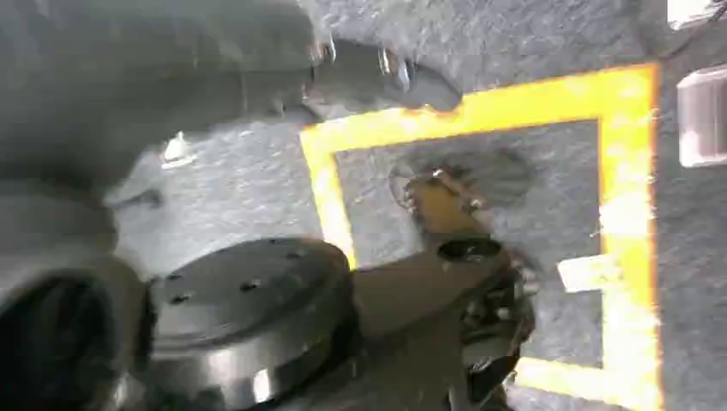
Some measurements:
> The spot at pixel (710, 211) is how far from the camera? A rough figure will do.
39 centimeters from the camera.
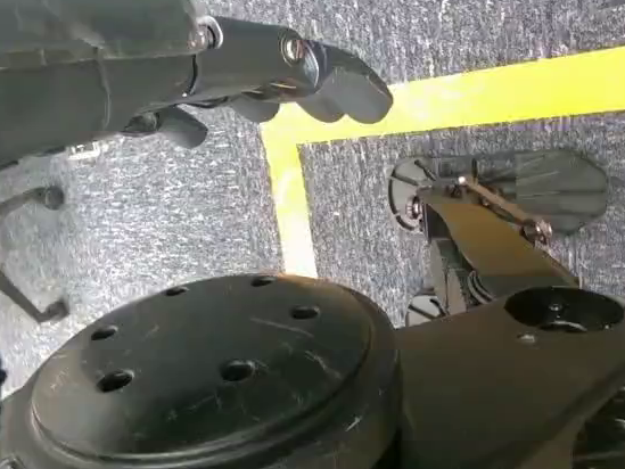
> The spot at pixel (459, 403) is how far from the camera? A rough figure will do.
16 centimeters from the camera.
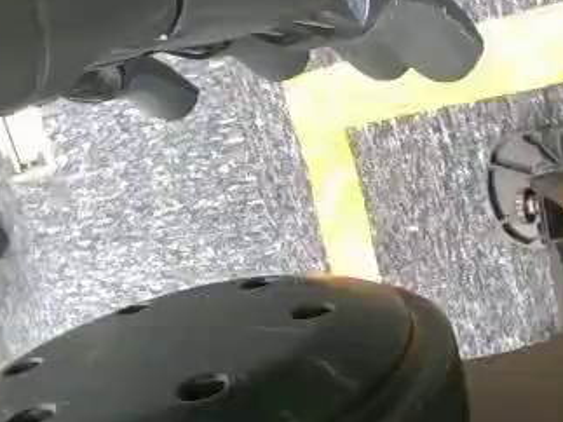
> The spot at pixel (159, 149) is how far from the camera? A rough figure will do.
63 centimeters from the camera.
